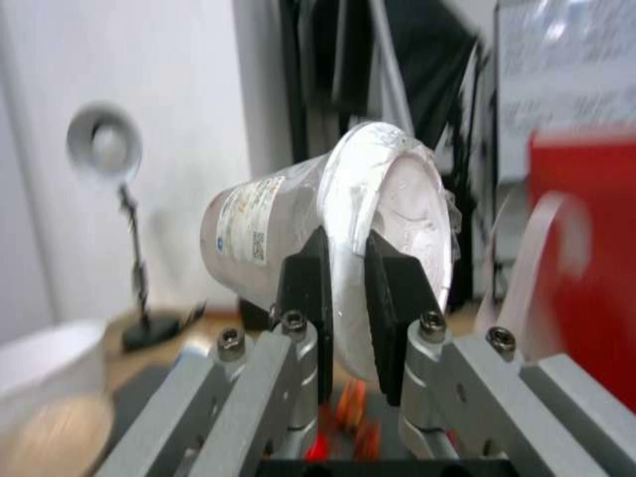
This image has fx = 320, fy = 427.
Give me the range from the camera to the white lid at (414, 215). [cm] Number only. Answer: 16.1
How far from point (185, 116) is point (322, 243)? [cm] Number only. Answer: 85.1
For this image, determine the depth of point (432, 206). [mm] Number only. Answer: 161
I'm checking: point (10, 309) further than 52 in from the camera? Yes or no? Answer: No.
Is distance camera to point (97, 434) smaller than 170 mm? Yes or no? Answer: No.
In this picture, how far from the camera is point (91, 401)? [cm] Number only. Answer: 47.1
